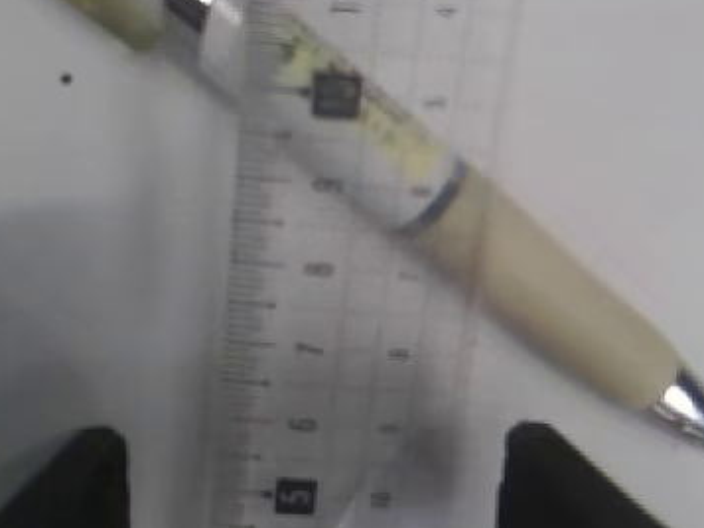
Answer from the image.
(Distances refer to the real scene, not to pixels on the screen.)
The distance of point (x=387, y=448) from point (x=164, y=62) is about 5.6 cm.
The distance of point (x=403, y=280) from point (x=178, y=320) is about 2.8 cm.
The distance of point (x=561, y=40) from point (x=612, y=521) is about 5.7 cm.
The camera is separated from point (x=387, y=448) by 12.6 cm.
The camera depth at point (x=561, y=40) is 11.9 cm.
